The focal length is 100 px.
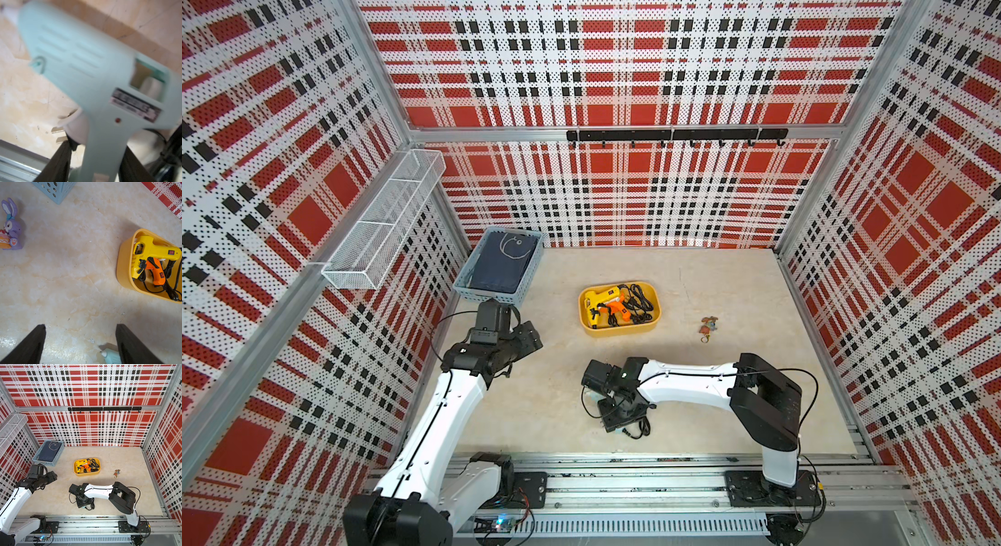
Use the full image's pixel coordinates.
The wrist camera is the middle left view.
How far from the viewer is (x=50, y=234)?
23.8cm

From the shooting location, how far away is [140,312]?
347 millimetres

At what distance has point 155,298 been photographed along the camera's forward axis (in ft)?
1.25

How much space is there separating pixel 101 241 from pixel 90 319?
20.6cm

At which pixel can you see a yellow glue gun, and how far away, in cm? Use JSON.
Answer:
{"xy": [153, 250], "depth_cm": 27.5}

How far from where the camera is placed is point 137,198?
15.37 inches

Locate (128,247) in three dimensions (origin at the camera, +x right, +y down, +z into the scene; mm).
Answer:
(95, -64, 279)

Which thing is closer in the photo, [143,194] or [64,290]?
[64,290]

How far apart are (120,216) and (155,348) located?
422 mm

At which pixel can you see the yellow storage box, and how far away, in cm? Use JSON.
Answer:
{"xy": [124, 263], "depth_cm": 27.8}

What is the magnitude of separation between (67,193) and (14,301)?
27.7cm

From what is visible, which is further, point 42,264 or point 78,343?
point 78,343

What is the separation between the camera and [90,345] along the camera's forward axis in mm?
261

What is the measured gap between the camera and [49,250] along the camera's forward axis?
0.23m

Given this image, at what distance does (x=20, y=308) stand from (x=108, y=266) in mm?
242

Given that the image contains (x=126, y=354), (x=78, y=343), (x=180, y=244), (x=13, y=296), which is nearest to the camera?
(x=126, y=354)

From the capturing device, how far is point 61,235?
0.824 ft

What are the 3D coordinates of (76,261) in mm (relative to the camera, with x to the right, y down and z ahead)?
(-39, -28, 263)

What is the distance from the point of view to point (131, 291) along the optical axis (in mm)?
339
